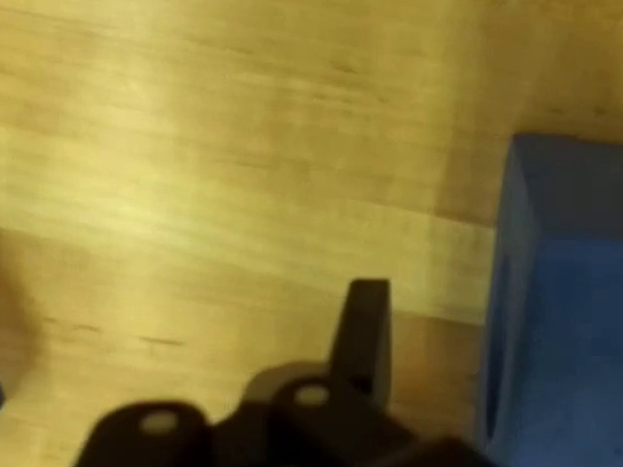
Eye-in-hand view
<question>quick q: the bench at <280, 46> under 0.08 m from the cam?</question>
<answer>Nope.</answer>
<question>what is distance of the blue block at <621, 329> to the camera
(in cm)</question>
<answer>Around 12.9 cm.</answer>
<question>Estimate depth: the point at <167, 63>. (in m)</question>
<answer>The depth is 0.210 m.</answer>
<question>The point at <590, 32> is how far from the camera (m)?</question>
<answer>Somewhere near 0.188 m.</answer>
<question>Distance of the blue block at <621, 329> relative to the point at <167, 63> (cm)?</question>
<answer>It's about 12.9 cm.</answer>
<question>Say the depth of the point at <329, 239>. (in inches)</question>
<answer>Somewhere near 8.5 in.</answer>
